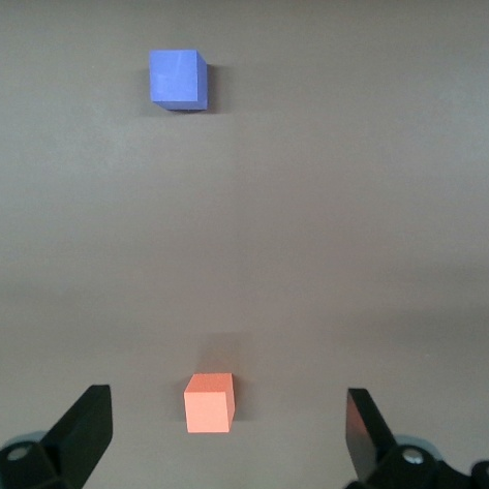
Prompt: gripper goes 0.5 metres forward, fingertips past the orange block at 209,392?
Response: yes

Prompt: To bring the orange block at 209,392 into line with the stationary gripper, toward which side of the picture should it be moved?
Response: right

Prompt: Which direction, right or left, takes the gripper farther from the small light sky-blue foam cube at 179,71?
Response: right

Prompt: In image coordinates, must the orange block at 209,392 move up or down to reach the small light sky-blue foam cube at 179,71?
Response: up

